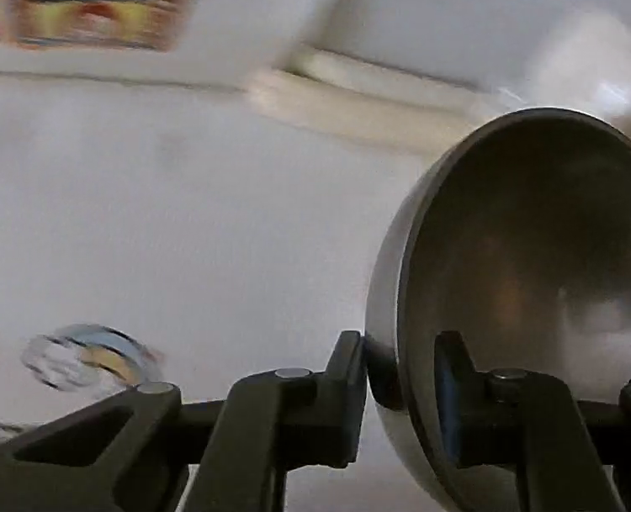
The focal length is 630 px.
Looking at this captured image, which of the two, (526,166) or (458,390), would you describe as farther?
(526,166)

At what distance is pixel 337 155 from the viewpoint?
0.316m

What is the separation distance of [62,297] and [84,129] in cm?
8.1

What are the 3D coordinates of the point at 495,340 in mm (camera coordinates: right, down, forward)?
(48, 23, 164)

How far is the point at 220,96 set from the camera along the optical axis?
30.7 centimetres

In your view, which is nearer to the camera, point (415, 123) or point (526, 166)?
point (526, 166)

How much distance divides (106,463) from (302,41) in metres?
0.245

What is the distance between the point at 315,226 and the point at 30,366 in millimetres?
146

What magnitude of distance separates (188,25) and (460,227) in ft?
0.560

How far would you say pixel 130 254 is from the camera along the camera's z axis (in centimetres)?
26.7

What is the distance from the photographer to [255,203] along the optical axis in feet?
0.963

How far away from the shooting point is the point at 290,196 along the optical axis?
0.985ft

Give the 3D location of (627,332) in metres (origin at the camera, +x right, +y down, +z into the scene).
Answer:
(0.089, 0.024, 0.166)

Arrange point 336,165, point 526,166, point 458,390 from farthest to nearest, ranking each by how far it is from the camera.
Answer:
point 336,165 → point 526,166 → point 458,390

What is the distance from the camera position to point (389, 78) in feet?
1.018

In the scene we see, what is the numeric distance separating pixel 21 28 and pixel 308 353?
19.7 centimetres

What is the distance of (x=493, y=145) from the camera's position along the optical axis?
0.159 metres

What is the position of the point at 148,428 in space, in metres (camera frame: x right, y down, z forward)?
(-0.025, 0.025, 0.088)

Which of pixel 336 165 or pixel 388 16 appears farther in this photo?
pixel 336 165

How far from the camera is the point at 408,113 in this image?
0.313m

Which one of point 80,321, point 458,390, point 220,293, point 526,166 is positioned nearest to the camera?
point 458,390

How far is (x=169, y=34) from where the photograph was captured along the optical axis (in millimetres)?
270
